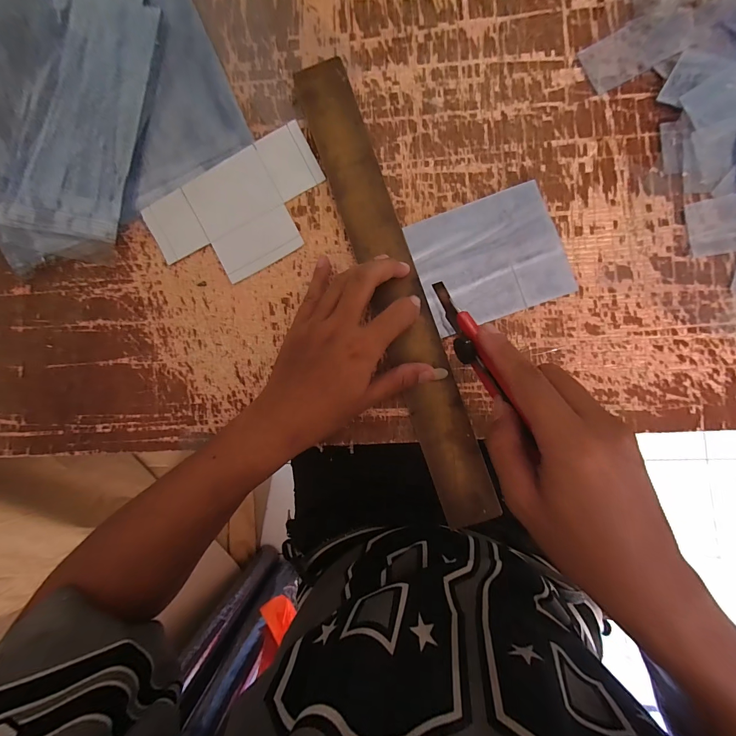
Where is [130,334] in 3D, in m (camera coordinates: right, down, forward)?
(-0.227, -0.032, 0.323)

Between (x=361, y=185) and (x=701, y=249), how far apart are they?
29.9 cm

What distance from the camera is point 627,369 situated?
0.293m

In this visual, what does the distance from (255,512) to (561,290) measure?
3.826 feet

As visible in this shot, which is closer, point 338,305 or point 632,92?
point 338,305

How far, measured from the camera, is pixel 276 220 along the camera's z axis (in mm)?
316

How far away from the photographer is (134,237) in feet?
1.062

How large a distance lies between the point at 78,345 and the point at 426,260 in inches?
13.44

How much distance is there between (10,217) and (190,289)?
0.564 feet

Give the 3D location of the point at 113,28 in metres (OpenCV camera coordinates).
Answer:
(-0.238, -0.318, 0.317)

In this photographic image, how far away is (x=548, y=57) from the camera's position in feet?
1.013

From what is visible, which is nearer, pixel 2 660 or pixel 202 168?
pixel 2 660

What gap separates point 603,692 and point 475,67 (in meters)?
0.526

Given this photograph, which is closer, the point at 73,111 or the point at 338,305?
the point at 338,305

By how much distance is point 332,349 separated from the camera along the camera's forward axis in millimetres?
255

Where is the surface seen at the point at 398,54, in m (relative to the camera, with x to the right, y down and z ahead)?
(0.029, -0.296, 0.318)

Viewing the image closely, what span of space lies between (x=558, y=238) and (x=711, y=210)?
0.130 metres

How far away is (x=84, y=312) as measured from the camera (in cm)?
32.4

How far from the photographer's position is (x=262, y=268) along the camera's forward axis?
1.040 ft

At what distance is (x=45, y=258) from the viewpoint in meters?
0.319

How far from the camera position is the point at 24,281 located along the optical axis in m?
0.328
